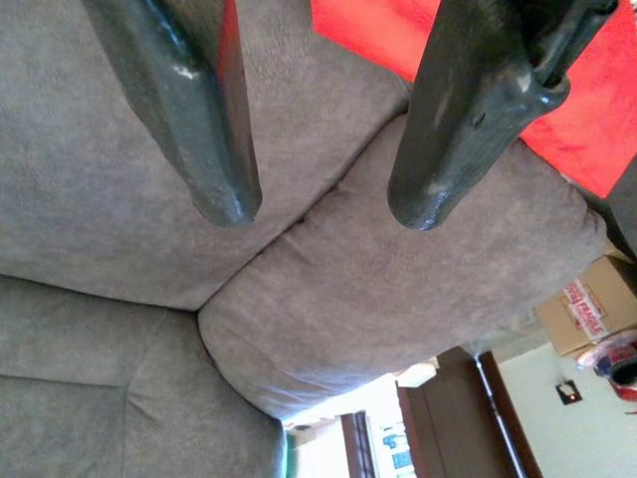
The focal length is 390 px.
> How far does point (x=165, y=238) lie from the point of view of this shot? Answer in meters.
0.471 m
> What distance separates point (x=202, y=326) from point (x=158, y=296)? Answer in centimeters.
8.9 cm
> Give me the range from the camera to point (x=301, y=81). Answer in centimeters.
35.3 cm
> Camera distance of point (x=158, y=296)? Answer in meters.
0.586 m
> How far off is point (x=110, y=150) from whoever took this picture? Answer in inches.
14.2 in
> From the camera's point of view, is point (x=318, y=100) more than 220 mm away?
Yes
